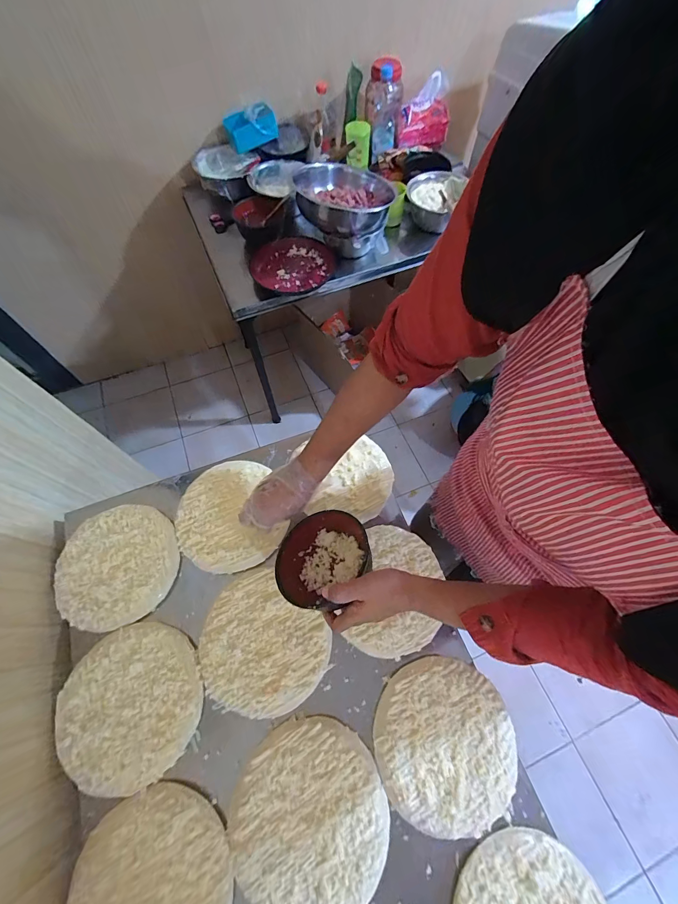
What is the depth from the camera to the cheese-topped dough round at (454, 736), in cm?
49.9
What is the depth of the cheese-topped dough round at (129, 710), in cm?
51.6
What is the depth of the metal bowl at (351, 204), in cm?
89.9
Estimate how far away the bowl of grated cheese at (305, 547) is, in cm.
53.1
